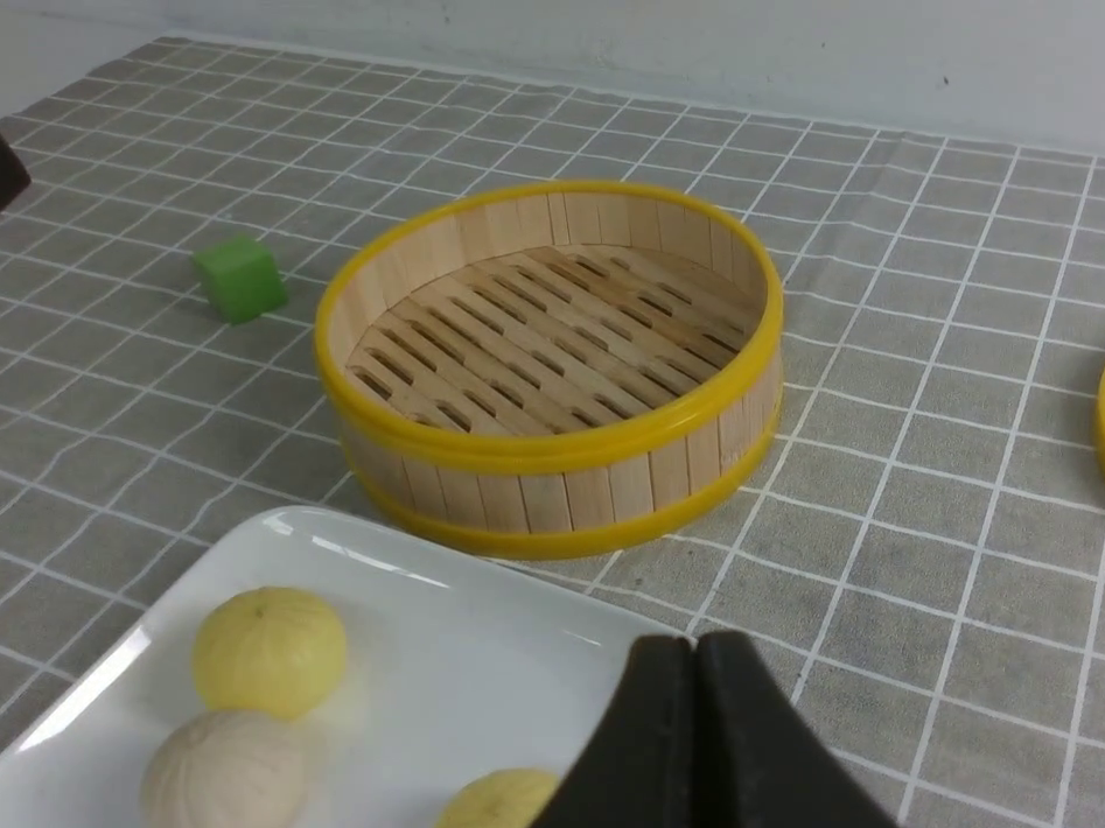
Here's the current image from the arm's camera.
- What distance is the small matte green cube from the camera at?
Options: 28.8 cm | 19.7 cm | 42.1 cm | 61.5 cm
- 61.5 cm
- Is the small matte green cube's width under 9.3 cm?
Options: Yes | No
- Yes
- Distance of the plate at (488, 651) from the lens?
Options: 42.8 cm | 19.5 cm
- 42.8 cm
